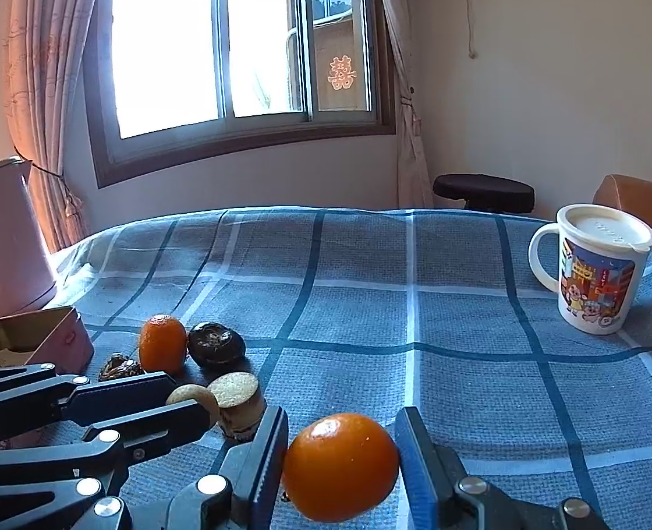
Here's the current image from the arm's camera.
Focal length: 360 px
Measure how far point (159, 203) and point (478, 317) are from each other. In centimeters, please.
125.0 centimeters

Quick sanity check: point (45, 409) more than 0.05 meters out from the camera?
yes

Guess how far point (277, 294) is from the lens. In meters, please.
0.354 meters

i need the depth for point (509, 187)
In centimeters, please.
178.9 centimeters

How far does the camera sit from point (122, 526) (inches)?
2.1 inches

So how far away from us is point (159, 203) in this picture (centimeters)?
124.1 centimeters

